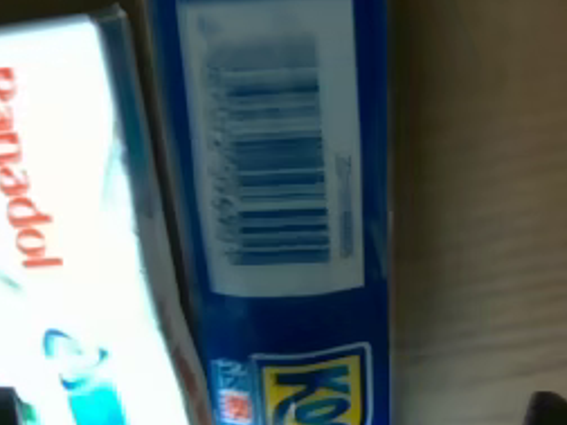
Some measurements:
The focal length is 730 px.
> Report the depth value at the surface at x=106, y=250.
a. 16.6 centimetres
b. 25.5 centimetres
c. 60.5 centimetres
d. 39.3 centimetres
a
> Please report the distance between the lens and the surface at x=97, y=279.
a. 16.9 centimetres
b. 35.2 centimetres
a
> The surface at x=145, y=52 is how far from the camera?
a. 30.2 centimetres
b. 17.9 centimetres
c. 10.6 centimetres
b
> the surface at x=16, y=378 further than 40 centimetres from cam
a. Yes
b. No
b
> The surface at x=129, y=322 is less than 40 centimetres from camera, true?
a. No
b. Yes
b
